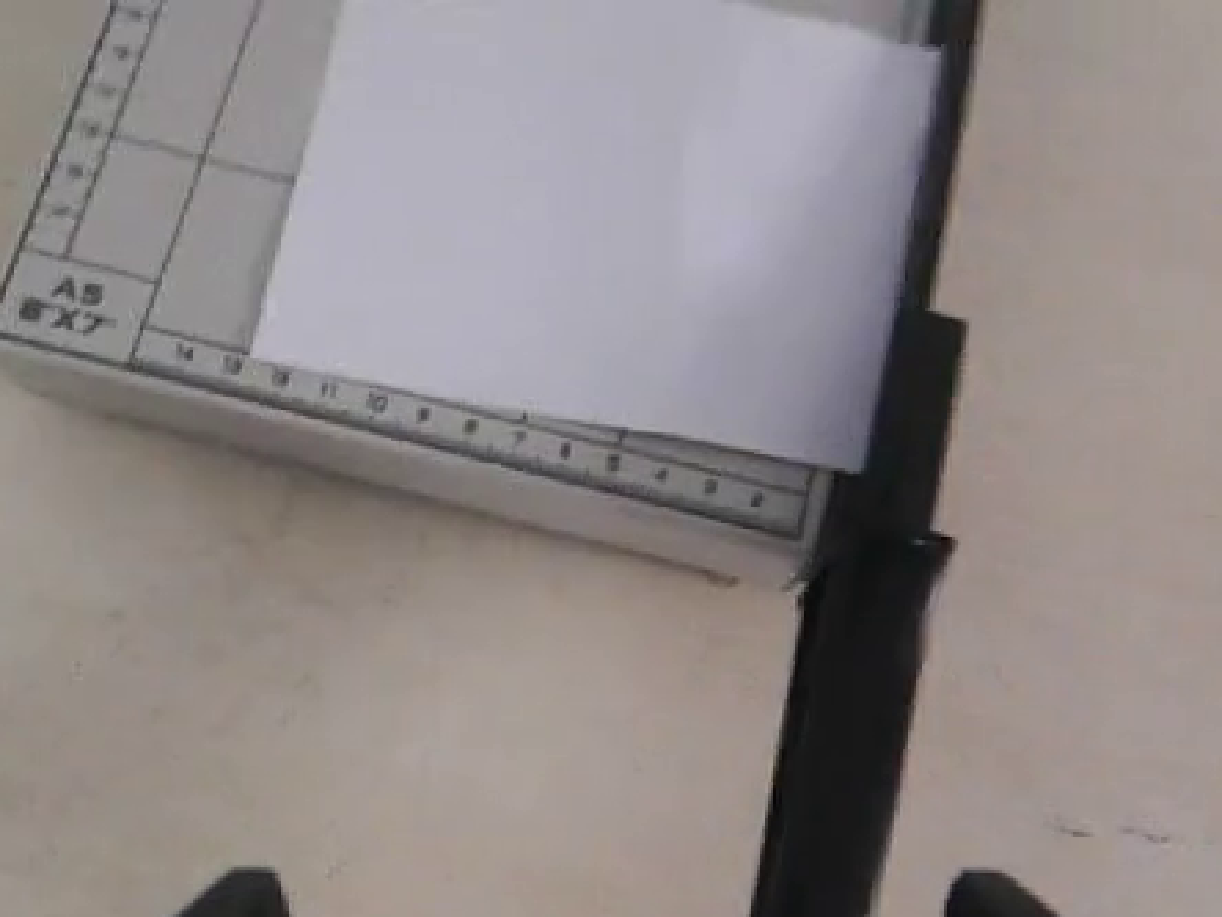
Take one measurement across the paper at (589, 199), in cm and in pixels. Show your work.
Actual span ~ 13.0 cm
Opposite edges: (309, 148), (902, 256)
Apparent span = sqrt((902 - 309)**2 + (256 - 148)**2) = 603 px
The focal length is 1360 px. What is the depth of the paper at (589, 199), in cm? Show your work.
Depth = focal length * actual span / apparent span = 1360 * 13.0 / 603 = 29.3 cm
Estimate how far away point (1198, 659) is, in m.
0.307
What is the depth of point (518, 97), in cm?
30.1
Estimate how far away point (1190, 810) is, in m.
0.298
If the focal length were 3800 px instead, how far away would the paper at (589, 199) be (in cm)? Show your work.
Depth = focal length * actual span / apparent span = 3800 * 13.0 / 603 = 81.9 cm
